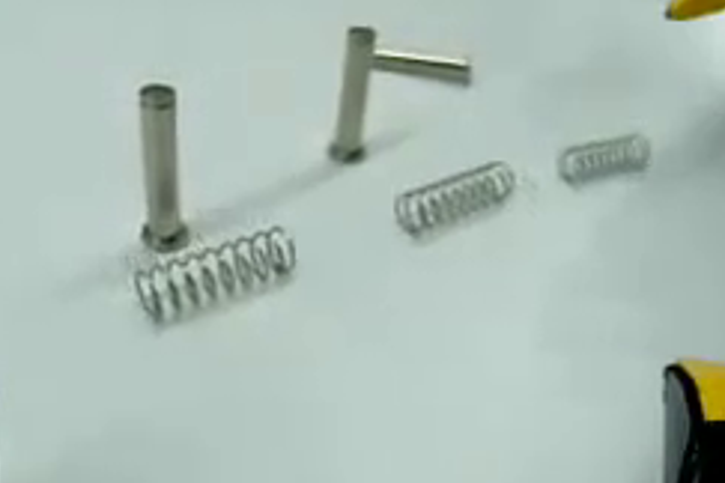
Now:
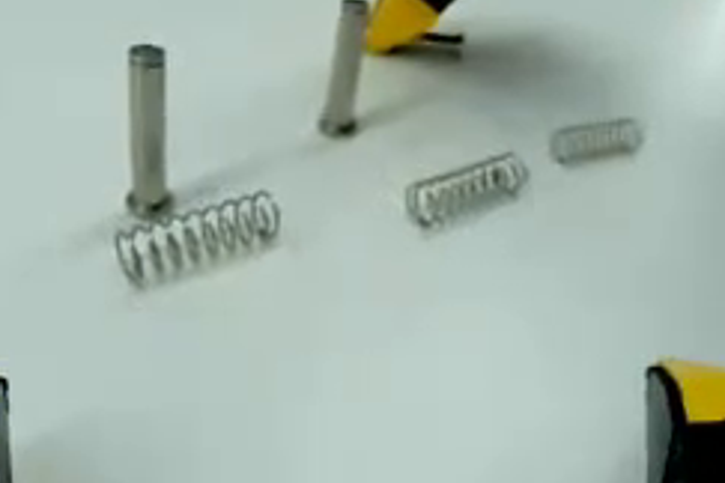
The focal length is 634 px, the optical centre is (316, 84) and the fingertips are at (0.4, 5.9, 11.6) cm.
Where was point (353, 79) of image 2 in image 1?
[361, 105]
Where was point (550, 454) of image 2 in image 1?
[561, 469]
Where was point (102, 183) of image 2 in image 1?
[117, 217]
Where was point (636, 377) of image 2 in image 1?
[654, 377]
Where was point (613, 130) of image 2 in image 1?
[621, 147]
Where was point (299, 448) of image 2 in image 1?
[313, 472]
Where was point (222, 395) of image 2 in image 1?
[236, 423]
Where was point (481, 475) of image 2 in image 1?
out of view
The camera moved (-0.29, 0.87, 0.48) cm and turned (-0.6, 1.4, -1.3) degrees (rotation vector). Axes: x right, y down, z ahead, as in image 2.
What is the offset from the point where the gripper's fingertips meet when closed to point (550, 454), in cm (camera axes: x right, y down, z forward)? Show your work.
Match in image 1: (561, 469)
Lens distortion: too large to triangulate
Depth ≈ 13.5 cm
Right of the camera ≈ 6.0 cm
Down from the camera ≈ 9.5 cm
From the fingertips = (right, down, depth) - fingertips = (6.0, 9.5, 13.5) - (0.4, 5.9, 11.6) = (5.6, 3.6, 1.9) cm
Between the fingers? no
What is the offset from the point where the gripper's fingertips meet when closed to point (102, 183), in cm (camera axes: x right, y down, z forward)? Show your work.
Match in image 1: (117, 217)
Lens distortion: too large to triangulate
Depth ≈ 21.6 cm
Right of the camera ≈ -7.7 cm
Down from the camera ≈ 3.5 cm
From the fingertips = (right, down, depth) - fingertips = (-7.7, 3.5, 21.6) - (0.4, 5.9, 11.6) = (-8.1, -2.4, 10.0) cm
Between the fingers? no
